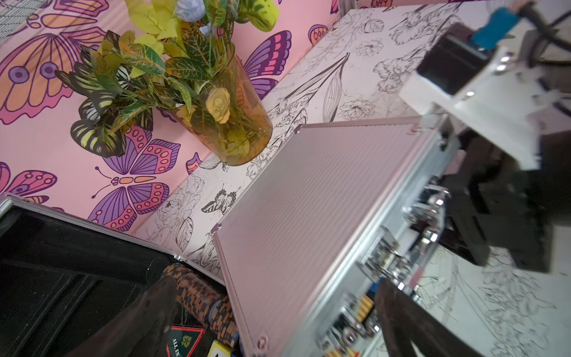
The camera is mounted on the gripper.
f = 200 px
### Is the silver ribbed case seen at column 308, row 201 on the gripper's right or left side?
With the gripper as reference, the silver ribbed case seen at column 308, row 201 sits to the right.

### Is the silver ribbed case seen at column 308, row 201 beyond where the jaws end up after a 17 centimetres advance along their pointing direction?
Nope.

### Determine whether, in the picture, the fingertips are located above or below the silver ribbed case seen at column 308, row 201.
In the picture, the fingertips are below the silver ribbed case seen at column 308, row 201.

